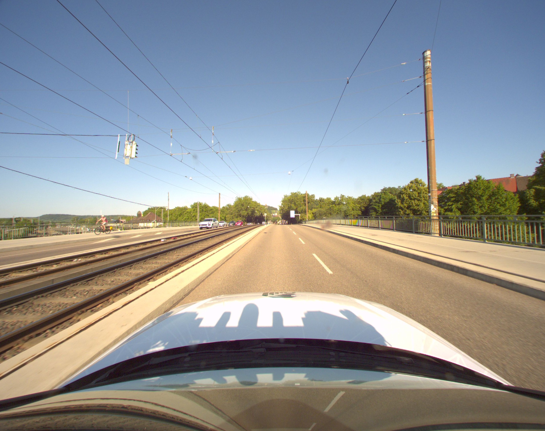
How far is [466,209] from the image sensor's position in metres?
34.8

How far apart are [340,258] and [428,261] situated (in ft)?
8.65

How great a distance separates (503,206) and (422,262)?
114ft

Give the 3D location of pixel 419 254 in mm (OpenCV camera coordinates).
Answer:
(4834, 1350, 6879)

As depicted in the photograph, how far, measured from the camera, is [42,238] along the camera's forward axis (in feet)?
54.8

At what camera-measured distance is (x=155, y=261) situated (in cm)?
701

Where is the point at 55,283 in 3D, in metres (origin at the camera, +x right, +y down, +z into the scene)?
(-5.27, 1.62, 4.87)

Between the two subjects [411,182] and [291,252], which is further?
[411,182]

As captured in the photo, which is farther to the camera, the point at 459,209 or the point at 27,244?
the point at 459,209

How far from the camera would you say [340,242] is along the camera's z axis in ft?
37.6

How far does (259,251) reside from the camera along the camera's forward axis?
8.80 m

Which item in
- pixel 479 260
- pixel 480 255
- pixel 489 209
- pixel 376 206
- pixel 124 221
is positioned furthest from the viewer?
pixel 376 206

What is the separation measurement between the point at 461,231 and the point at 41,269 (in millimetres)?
17429

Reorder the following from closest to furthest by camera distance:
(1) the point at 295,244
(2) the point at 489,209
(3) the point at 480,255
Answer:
(3) the point at 480,255
(1) the point at 295,244
(2) the point at 489,209

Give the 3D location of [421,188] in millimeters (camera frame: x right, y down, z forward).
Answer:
(34778, -6195, 48937)

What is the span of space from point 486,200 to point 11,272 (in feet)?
151

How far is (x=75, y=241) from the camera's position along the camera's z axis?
1575cm

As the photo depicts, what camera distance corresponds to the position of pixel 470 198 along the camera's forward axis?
34580 mm

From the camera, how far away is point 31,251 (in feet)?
39.4

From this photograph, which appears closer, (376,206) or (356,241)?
(356,241)

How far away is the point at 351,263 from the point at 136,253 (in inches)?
344

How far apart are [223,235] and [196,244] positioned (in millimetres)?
5282

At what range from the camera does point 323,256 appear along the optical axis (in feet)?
25.2
